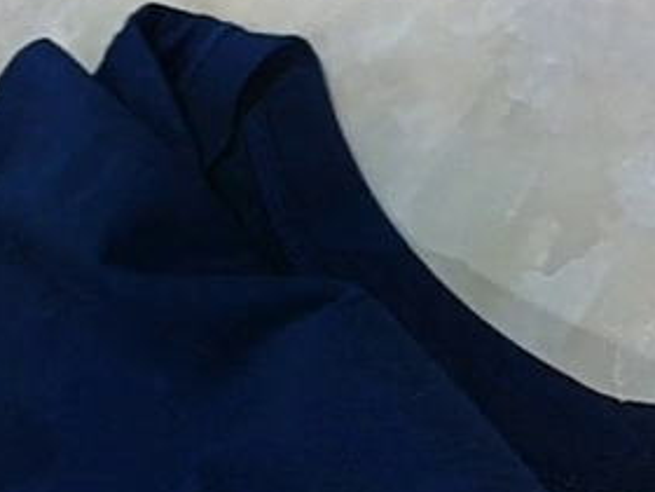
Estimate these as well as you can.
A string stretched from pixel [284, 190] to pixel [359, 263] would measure 1.1 inches.
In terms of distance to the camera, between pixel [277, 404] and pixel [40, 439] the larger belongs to pixel [40, 439].
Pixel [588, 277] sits 6.0 inches from the camera.
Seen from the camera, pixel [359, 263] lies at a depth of 6.8 inches.
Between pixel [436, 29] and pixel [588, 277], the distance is 2.8 inches.
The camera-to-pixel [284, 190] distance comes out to 7.4 inches.
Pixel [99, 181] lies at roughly 7.1 inches from the camera.
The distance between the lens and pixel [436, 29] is 7.3 inches.
